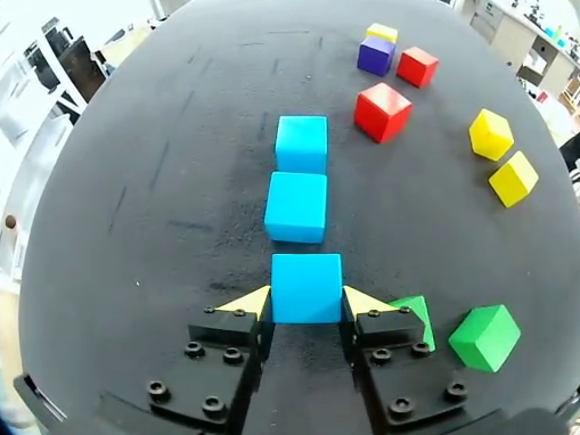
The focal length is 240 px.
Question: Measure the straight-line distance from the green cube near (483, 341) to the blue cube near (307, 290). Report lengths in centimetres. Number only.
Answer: 10.2

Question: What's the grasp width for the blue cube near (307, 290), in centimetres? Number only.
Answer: 3.0

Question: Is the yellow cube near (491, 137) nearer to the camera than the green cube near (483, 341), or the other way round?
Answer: green cube

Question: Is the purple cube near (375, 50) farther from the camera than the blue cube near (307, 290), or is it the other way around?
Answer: purple cube

